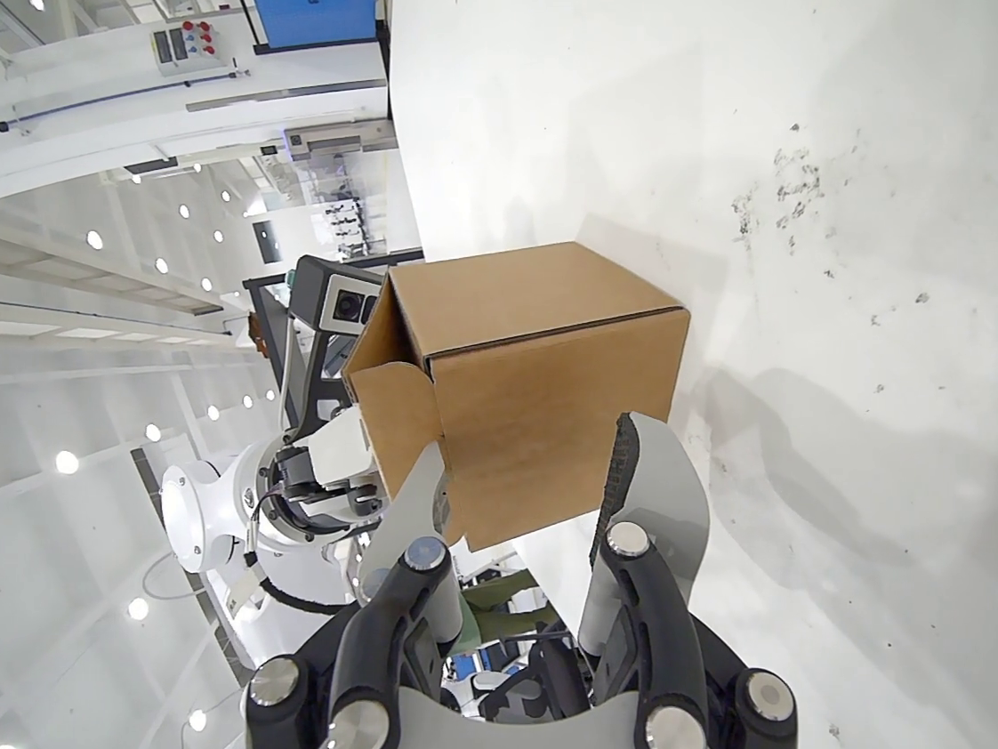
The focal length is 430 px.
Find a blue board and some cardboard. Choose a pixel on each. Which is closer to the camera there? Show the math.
Blue board: at (299, 14), depth ~ 254.2 cm
Cardboard: at (512, 360), depth ~ 11.1 cm
Comparison: 11.1 < 254.2
Answer: cardboard
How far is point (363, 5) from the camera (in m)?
2.603
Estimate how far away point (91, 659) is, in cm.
301.5
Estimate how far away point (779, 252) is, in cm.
9.2
